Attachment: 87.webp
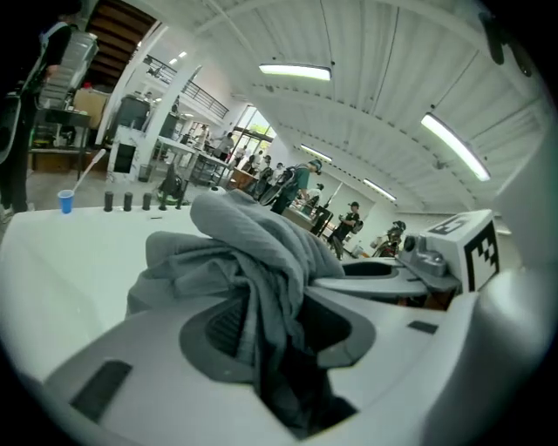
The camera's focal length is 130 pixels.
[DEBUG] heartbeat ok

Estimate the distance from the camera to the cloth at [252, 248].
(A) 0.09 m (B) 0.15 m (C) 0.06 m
A
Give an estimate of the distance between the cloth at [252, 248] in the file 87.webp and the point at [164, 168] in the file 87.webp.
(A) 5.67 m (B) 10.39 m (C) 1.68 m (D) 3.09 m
D
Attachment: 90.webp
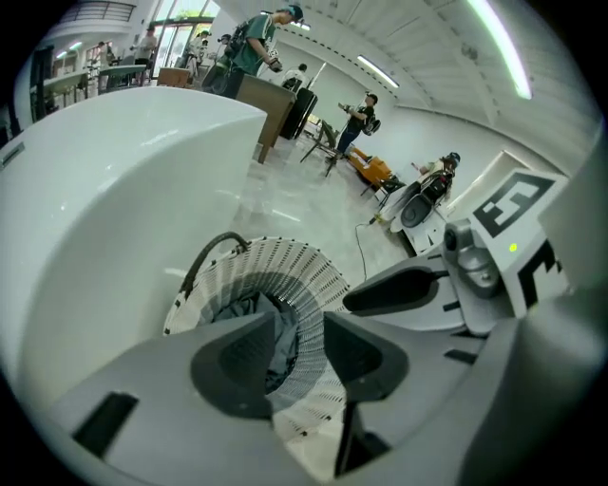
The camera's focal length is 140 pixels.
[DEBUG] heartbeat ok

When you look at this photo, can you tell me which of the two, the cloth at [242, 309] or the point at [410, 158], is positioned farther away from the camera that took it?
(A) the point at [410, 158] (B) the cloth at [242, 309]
A
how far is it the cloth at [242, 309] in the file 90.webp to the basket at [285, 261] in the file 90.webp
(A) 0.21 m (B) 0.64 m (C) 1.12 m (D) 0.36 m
A
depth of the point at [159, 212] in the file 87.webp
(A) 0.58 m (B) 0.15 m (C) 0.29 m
A
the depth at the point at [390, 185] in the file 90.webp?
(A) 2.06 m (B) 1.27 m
A
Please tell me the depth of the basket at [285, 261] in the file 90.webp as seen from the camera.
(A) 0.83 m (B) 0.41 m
B
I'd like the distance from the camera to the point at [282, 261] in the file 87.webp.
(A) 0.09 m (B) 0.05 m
A
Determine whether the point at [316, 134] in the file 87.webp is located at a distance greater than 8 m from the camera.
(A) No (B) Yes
A
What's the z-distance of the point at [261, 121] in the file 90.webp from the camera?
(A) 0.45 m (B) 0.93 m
A
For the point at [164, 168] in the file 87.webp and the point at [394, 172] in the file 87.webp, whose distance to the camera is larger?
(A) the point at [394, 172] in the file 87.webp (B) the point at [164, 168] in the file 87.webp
A
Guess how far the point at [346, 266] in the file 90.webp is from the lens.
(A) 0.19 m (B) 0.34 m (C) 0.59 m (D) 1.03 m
D
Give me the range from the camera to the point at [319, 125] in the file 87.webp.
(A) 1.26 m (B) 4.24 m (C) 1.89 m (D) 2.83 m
D
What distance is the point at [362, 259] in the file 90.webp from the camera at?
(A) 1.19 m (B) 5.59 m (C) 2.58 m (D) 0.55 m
A
